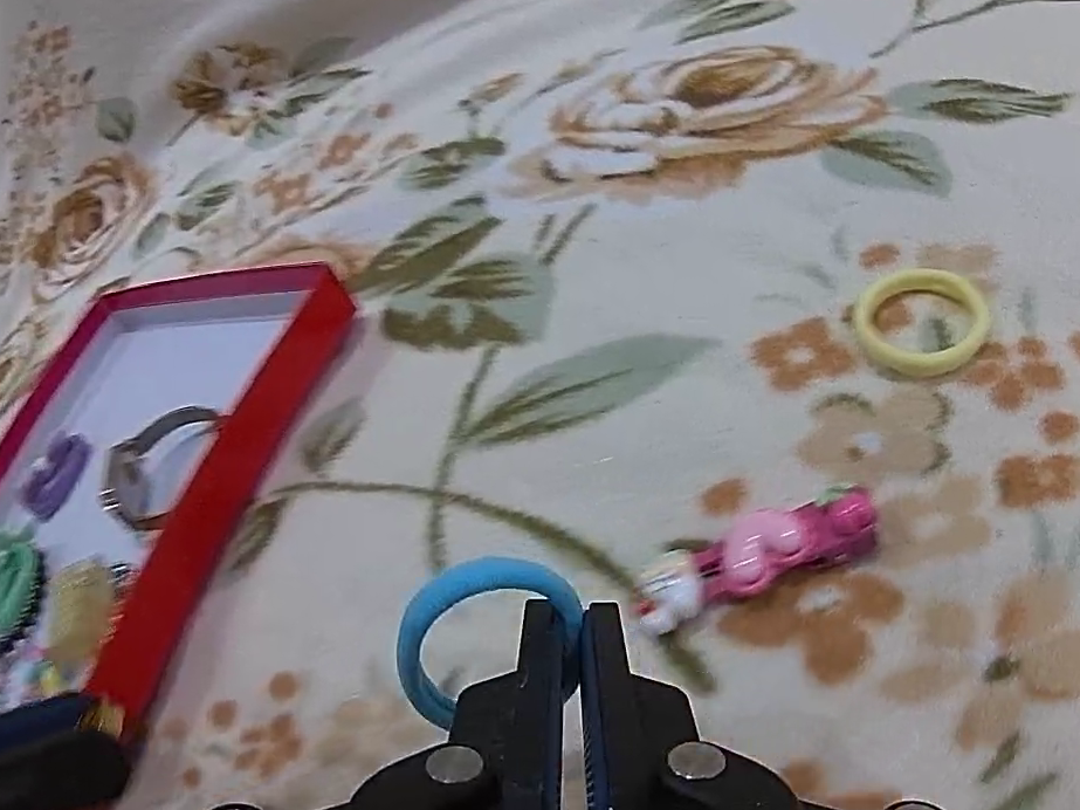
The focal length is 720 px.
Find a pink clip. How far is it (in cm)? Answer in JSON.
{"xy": [829, 532], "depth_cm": 15.4}
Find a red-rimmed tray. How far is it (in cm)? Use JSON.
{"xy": [243, 342], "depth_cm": 32.3}
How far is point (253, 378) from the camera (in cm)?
25.3
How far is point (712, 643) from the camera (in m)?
0.157
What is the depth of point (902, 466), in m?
0.163
